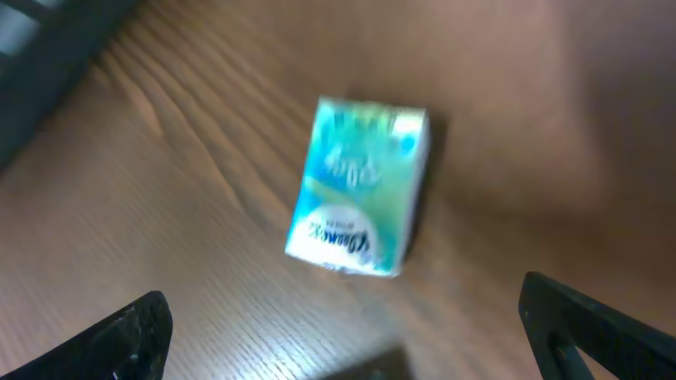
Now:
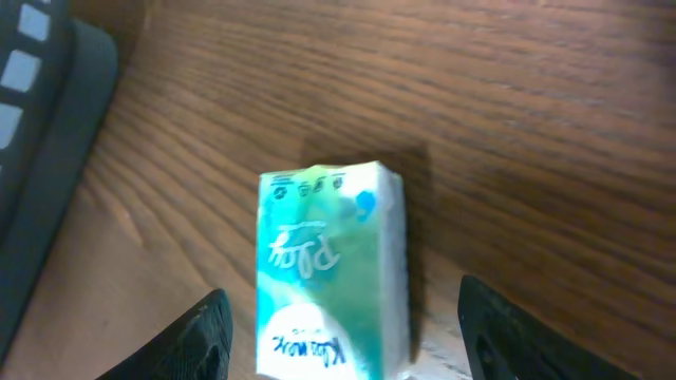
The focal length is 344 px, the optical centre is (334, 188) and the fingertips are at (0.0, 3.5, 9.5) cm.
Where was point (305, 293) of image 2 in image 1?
[347, 197]
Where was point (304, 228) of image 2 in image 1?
[356, 151]
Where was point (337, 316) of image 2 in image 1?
[370, 217]
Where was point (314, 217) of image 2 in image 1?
[365, 145]
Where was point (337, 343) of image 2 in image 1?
[365, 236]
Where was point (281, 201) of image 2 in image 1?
[338, 127]
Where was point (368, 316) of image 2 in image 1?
[392, 222]
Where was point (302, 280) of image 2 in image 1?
[347, 187]
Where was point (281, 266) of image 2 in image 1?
[331, 175]
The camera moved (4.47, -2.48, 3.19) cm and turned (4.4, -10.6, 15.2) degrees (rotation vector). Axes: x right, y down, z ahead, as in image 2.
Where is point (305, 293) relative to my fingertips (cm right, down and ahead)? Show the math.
Match in image 1: (347, 197)
Lens distortion: small
Without the rotation = (347, 197) rotated by (-4.4, 10.6, -15.2) degrees = (417, 211)
Parallax in x = 417 − 305 = 112 px
Pixels from centre = 417 − 334 = 83 px
Depth = (focal length × move right − pixels from centre × move ahead) ÷ parallax = (344 × 4.47 − 83 × 3.19) ÷ 112 = (1537.68 − 264.77) ÷ 112 = 1272.91 ÷ 112 = 11.4 cm
Right of the camera = (x − centre x) × depth ÷ focal length = (305 − 334) × 11.4 ÷ 344 = -1.0 cm
Down from the camera = (y − centre y) × depth ÷ focal length = (293 − 188) × 11.4 ÷ 344 = 3.5 cm
From the fingertips = (right, down, depth) − fingertips = (-1.0, 3.5, 11.4) − (0.0, 3.5, 9.5) = (-1.0, 0.0, 1.9) cm
If I closed now, would that point be between the fingertips? no
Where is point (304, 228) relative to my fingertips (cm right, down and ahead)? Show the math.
Match in image 1: (356, 151)
Lens distortion: small
Without the rotation = (356, 151) rotated by (-4.4, 10.6, -15.2) degrees = (413, 164)
Parallax in x = 413 − 304 = 109 px
Pixels from centre = 413 − 334 = 79 px
Depth = (focal length × move right − pixels from centre × move ahead) ÷ parallax = (344 × 4.47 − 79 × 3.19) ÷ 109 = (1537.68 − 252.01) ÷ 109 = 1285.67 ÷ 109 = 11.8 cm
Right of the camera = (x − centre x) × depth ÷ focal length = (304 − 334) × 11.8 ÷ 344 = -1.0 cm
Down from the camera = (y − centre y) × depth ÷ focal length = (228 − 188) × 11.8 ÷ 344 = 1.4 cm
From the fingertips = (right, down, depth) − fingertips = (-1.0, 1.4, 11.8) − (0.0, 3.5, 9.5) = (-1.0, -2.1, 2.3) cm
If I closed now, would that point be between the fingertips? no
